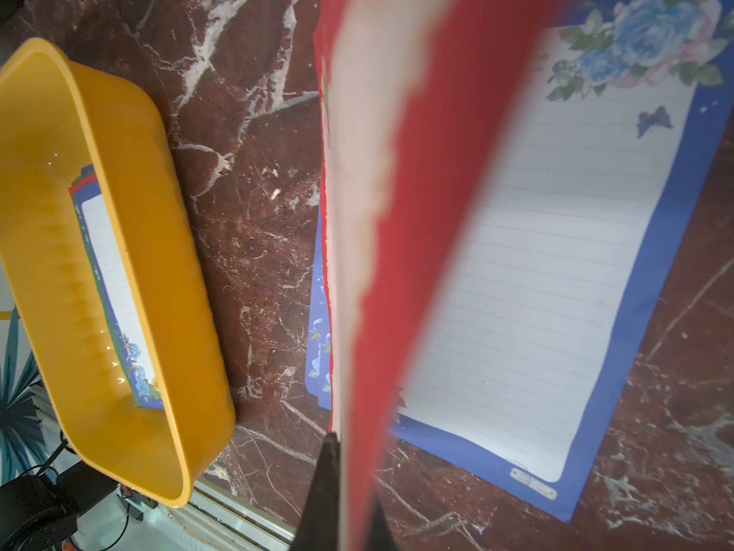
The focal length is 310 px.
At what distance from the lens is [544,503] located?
19.7 centimetres

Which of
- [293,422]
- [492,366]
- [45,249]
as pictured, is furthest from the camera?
[45,249]

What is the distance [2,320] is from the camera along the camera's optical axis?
52.4cm

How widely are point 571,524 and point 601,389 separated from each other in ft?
0.286

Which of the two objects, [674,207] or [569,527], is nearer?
[674,207]

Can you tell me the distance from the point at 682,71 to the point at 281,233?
216 millimetres

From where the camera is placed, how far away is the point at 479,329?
186 millimetres

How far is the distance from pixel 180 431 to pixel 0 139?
0.332 m

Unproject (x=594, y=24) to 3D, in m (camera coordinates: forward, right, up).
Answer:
(0.138, 0.094, 0.098)

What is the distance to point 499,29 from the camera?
149mm

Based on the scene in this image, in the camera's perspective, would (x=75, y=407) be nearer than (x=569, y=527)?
No

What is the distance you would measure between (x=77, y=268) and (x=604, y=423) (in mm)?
510

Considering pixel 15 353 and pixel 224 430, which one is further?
pixel 15 353

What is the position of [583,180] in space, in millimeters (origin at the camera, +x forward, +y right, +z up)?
(151, 97, 41)

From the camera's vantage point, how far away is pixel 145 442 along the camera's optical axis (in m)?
0.327

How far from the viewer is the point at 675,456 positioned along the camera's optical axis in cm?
16.7

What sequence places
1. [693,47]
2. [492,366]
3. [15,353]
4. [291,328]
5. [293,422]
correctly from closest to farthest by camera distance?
[693,47] → [492,366] → [291,328] → [293,422] → [15,353]

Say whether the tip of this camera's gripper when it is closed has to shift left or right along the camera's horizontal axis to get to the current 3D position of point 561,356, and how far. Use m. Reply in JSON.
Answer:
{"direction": "right", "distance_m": 0.109}

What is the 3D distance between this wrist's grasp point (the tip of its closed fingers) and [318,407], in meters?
0.174

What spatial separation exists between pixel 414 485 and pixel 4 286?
78.7 cm

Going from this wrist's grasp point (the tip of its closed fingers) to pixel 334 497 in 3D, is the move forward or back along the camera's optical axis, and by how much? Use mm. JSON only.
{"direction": "back", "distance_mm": 26}

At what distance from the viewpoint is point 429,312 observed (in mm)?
195

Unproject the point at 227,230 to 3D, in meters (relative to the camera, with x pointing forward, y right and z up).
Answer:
(0.250, -0.119, 0.035)

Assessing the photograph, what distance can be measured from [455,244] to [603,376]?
0.094 metres

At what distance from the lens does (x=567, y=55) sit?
0.469 feet

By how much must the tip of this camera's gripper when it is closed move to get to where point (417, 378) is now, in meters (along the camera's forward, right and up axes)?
(0.115, 0.041, -0.014)

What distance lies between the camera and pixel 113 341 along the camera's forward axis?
0.345 metres
